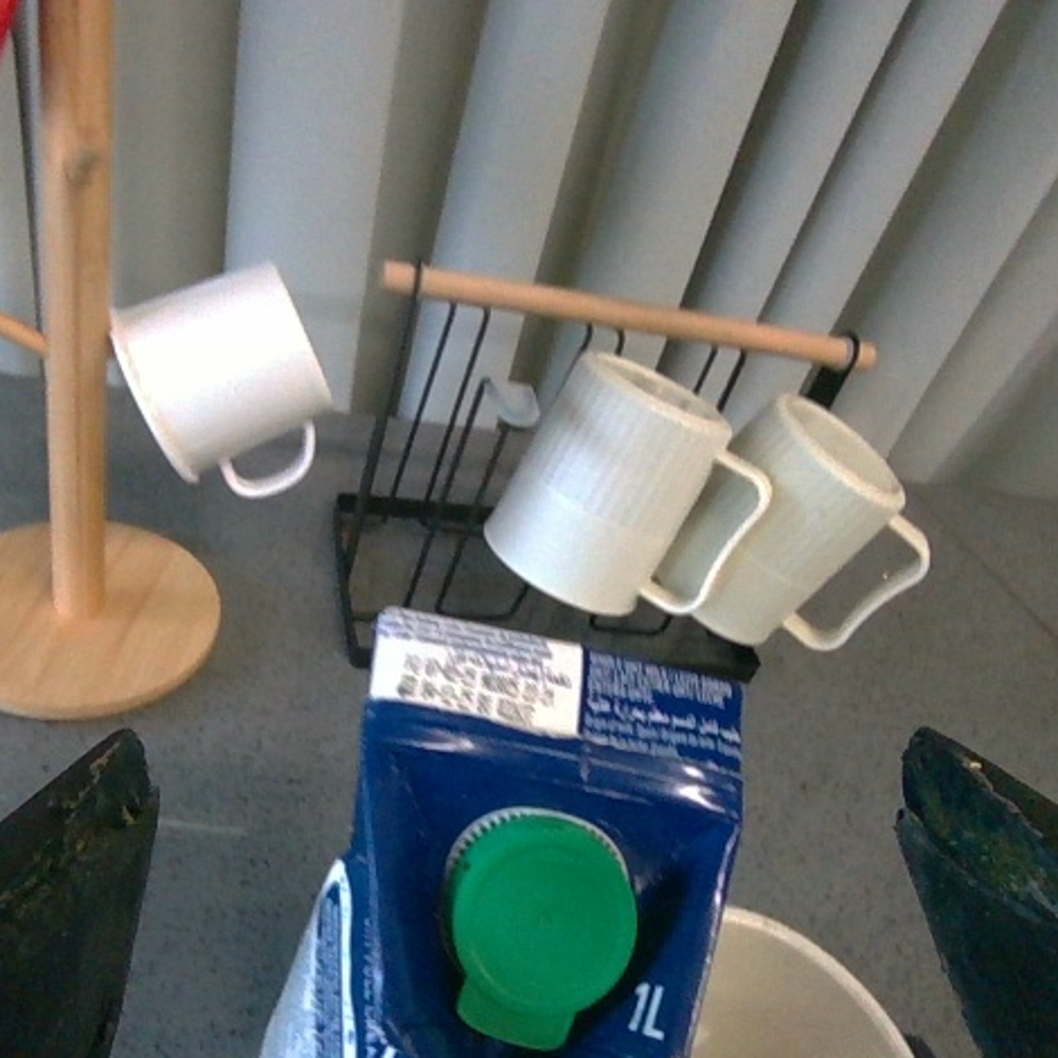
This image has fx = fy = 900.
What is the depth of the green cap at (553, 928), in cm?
14.3
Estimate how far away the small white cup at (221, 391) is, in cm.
33.6
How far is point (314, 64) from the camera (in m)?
0.479
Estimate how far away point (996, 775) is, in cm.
8.8
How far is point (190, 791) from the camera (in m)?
0.362
